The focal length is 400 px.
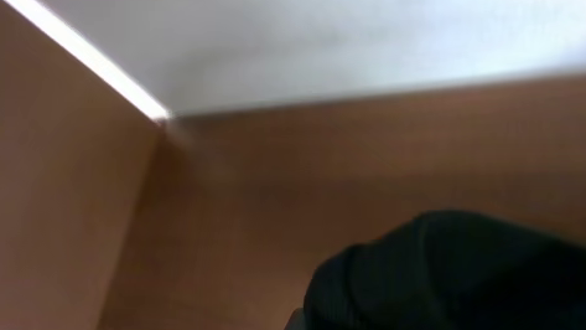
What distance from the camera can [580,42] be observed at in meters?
0.49

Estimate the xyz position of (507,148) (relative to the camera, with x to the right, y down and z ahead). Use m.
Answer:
(0.294, -0.023, 0.530)

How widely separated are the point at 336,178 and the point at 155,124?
0.41 metres

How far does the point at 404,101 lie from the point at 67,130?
52.6 centimetres

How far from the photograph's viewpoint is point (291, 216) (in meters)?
0.62

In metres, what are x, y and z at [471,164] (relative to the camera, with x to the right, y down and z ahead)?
(0.247, -0.001, 0.540)

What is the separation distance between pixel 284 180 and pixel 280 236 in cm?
9.5

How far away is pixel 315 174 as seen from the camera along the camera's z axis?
0.64 meters

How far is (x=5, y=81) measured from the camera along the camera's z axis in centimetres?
57.3

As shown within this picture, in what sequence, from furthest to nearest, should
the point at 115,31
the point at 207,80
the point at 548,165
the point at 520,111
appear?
the point at 207,80 > the point at 115,31 > the point at 520,111 > the point at 548,165

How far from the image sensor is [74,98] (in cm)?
66.2

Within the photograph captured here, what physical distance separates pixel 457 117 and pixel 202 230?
1.446 ft

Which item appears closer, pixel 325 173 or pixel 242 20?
pixel 242 20

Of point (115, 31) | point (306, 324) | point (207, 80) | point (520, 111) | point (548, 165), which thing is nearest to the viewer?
point (306, 324)

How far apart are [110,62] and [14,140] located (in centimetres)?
20.8

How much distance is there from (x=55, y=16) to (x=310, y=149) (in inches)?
16.82

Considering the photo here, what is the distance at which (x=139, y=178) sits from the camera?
0.77m

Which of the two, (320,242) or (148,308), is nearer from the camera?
(320,242)

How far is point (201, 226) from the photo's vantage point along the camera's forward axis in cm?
67.8

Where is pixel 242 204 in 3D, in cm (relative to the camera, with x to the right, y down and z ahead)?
(-8.2, 6.5, 66.8)

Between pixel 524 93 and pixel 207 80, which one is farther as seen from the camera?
pixel 207 80

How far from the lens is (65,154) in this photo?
64.1cm

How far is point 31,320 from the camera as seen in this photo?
1.893 feet
